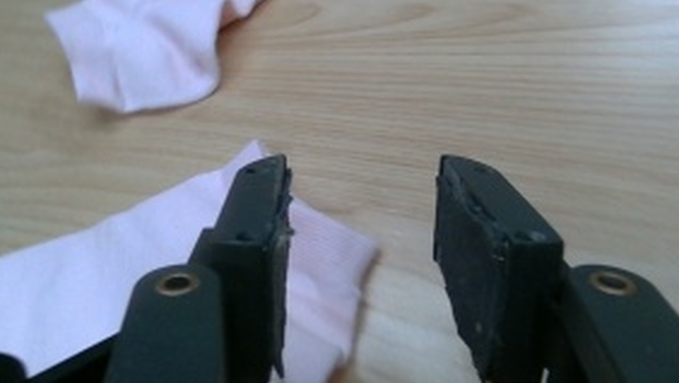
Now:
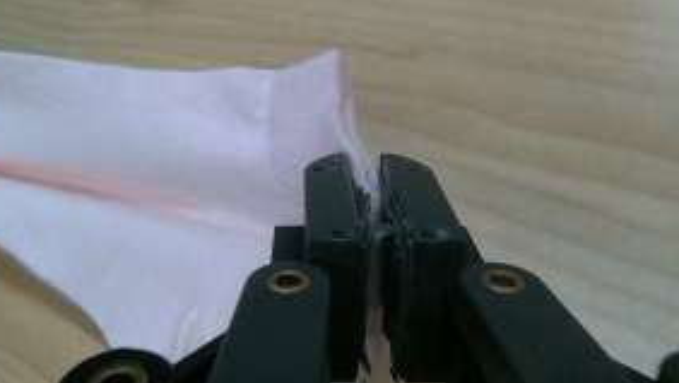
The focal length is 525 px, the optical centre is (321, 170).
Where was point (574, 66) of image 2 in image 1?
hidden
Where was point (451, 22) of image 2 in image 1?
[383, 170]
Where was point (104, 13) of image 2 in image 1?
[27, 162]
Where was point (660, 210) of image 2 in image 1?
out of view
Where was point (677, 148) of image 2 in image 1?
hidden
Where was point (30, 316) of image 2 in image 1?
out of view
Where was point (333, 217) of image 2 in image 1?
on the gripper
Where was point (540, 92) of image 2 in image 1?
hidden
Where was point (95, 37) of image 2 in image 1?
[17, 192]
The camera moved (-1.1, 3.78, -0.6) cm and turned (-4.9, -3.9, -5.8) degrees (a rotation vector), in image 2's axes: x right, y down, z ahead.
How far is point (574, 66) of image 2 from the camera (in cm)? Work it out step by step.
Same point in image 1: hidden, so can't triangulate
Depth ≈ 15.2 cm
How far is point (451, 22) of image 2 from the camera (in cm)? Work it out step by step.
Same point in image 1: (383, 170)
Lens distortion: small
Corrected for the turn = (383, 170) rotated by (4.9, 3.9, 5.8) degrees = (422, 133)
Disparity in y = 133 − 22 = 111 px
Pixels from centre = 133 − 170 = -37 px
Depth = (focal length × move down − pixels from centre × move ahead) / disparity = (525 × 3.78 − (-37) × (-0.6)) / 111 = (1984.5 − 22.2) / 111 = 1962.3 / 111 = 17.7 cm
